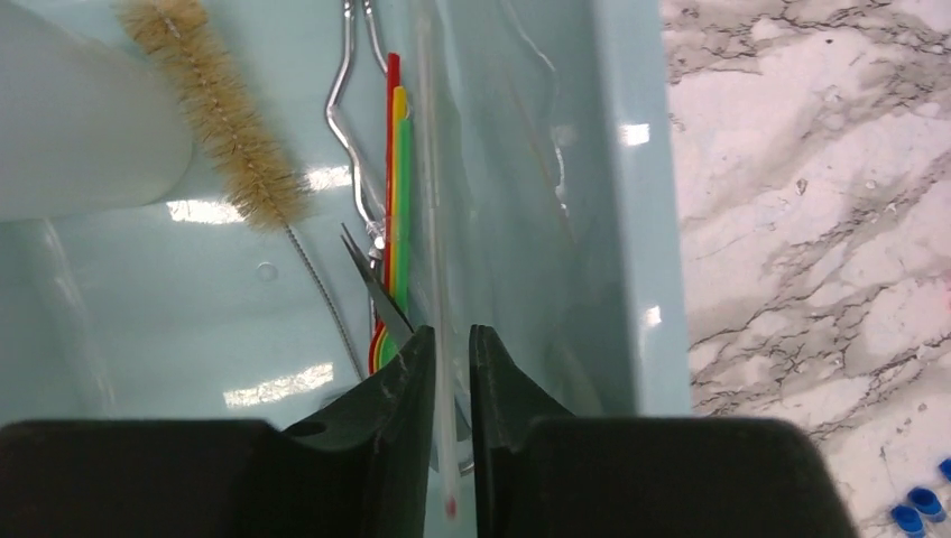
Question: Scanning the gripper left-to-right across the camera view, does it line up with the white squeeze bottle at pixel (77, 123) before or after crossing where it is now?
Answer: Before

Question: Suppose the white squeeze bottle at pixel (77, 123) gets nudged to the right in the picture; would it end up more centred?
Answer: Yes

